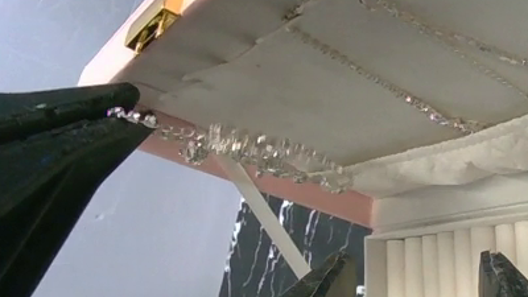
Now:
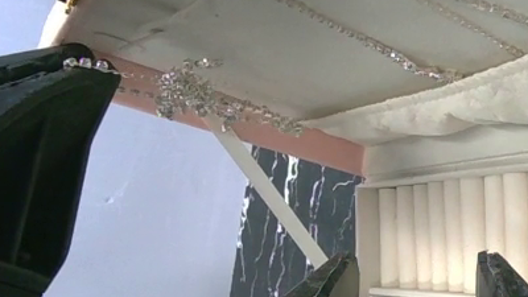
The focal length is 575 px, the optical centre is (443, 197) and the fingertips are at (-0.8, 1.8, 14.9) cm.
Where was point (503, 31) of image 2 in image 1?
out of view
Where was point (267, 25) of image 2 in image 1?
[305, 77]
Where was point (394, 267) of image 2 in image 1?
out of view
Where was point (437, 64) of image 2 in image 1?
[460, 115]
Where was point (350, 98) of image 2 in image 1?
[371, 149]
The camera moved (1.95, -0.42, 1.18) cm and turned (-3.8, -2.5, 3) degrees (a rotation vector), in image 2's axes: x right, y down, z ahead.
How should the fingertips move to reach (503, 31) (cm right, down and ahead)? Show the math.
Same point in image 1: out of view, so can't triangulate
Estimated depth ≈ 18.2 cm
Right of the camera = (x - centre x) × depth / focal length = (503 - 443) × 18.2 / 575 = 1.9 cm
Down from the camera = (y - centre y) × depth / focal length = (31 - 197) × 18.2 / 575 = -5.3 cm
From the fingertips = (right, down, depth) - fingertips = (1.9, -5.3, 18.2) - (-0.8, 1.8, 14.9) = (2.7, -7.1, 3.3) cm
Is that point where the fingertips would close? no
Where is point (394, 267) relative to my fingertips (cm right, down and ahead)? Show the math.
Same point in image 1: out of view, so can't triangulate
Estimated depth ≈ 33.4 cm
Right of the camera = (x - centre x) × depth / focal length = (394 - 443) × 33.4 / 575 = -2.8 cm
Down from the camera = (y - centre y) × depth / focal length = (267 - 197) × 33.4 / 575 = 4.1 cm
From the fingertips = (right, down, depth) - fingertips = (-2.8, 4.1, 33.4) - (-0.8, 1.8, 14.9) = (-2.0, 2.3, 18.5) cm
Is that point where the fingertips would close? no
